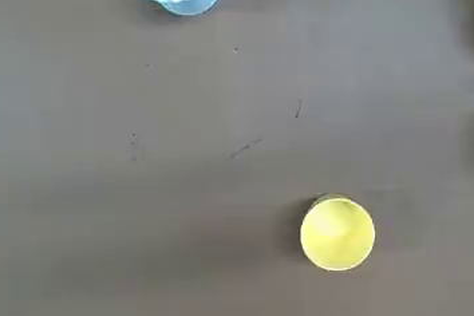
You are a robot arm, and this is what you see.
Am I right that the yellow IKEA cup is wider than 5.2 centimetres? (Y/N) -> Y
